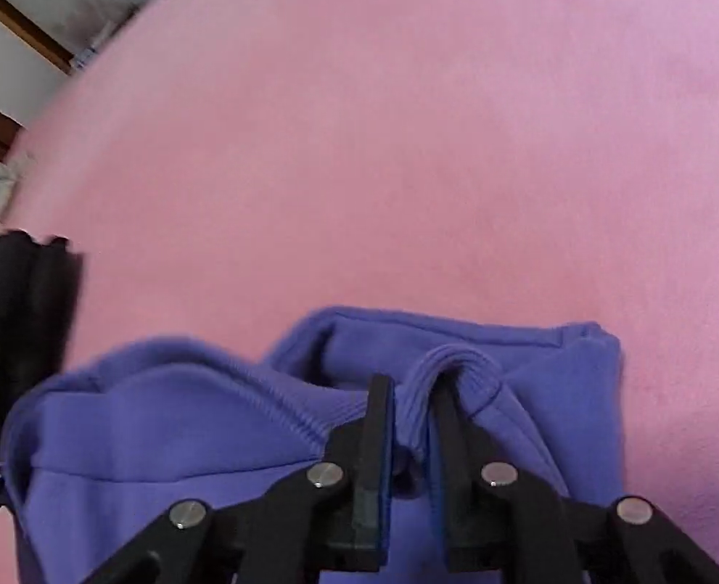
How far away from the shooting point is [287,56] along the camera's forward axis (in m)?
0.380

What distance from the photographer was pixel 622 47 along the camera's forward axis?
19.4cm

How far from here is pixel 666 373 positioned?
0.456ft

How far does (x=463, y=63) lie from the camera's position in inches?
9.94

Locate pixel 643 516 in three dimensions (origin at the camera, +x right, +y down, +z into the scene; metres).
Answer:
(0.048, 0.041, 0.059)

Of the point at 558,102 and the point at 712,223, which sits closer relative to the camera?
the point at 712,223

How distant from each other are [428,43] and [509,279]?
193mm

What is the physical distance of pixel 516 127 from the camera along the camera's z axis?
21.5 centimetres

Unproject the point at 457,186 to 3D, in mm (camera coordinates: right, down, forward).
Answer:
(50, -55, 222)

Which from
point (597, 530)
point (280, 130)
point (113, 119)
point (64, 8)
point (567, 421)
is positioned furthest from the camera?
point (64, 8)

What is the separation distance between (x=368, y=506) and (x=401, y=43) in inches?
12.44

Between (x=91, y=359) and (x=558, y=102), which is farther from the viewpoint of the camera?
(x=91, y=359)

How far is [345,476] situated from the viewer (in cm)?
8.0

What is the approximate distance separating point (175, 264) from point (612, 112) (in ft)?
1.083

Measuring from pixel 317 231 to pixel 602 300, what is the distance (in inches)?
6.52

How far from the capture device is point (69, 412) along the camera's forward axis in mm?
225

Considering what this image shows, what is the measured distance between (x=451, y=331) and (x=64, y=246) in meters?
0.489

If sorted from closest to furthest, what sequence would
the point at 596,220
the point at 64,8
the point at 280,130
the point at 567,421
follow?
the point at 567,421
the point at 596,220
the point at 280,130
the point at 64,8

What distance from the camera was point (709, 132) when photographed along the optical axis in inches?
6.05

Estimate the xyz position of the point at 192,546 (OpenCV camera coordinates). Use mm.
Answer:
(-29, 42, 62)

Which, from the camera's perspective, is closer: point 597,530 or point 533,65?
point 597,530

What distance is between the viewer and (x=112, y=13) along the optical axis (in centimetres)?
161.6

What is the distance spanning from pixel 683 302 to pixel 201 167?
1.266 ft
